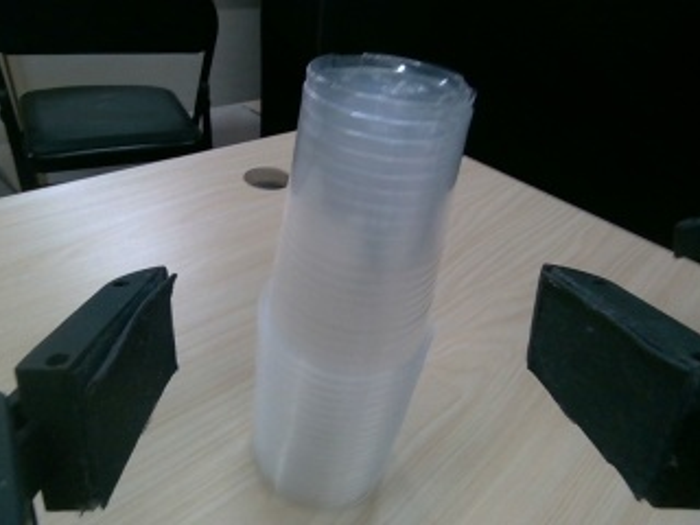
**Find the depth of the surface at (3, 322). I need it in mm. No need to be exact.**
275 mm.

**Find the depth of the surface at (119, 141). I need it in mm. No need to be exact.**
1013 mm.

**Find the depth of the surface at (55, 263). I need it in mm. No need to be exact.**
325 mm.

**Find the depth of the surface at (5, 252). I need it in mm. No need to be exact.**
326 mm.

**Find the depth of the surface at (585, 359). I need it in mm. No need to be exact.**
87 mm.

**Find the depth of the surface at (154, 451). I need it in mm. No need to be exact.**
230 mm.

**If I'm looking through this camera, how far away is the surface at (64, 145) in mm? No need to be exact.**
955 mm.

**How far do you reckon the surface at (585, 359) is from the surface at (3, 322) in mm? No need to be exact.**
319 mm.

